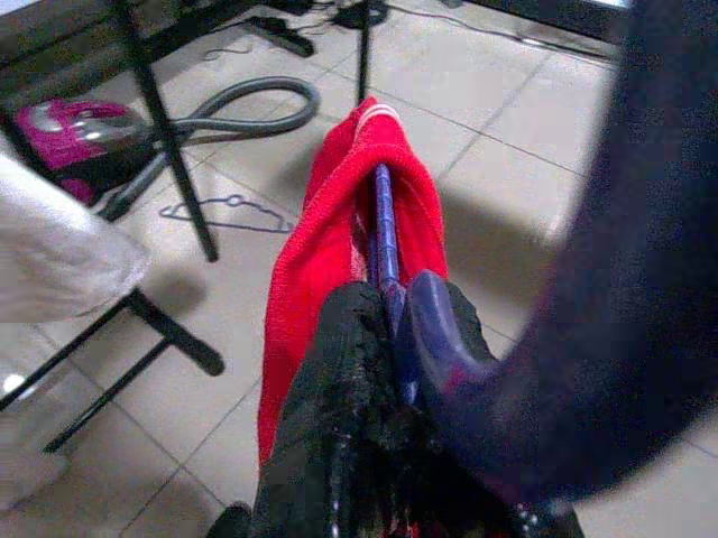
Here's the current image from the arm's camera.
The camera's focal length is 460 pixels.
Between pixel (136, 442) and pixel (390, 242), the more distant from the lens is pixel (136, 442).
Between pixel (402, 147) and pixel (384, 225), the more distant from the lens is pixel (402, 147).
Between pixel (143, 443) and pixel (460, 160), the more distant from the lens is pixel (460, 160).
